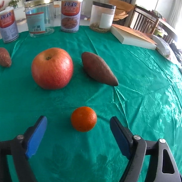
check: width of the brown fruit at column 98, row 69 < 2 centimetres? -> No.
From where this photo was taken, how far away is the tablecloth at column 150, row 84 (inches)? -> 7.5 inches.
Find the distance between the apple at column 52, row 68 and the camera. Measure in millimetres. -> 120 millimetres.
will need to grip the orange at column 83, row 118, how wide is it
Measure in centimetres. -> 3.4 centimetres.
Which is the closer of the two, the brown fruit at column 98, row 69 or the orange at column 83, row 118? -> The orange.
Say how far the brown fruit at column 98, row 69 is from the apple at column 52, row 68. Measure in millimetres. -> 76 millimetres.
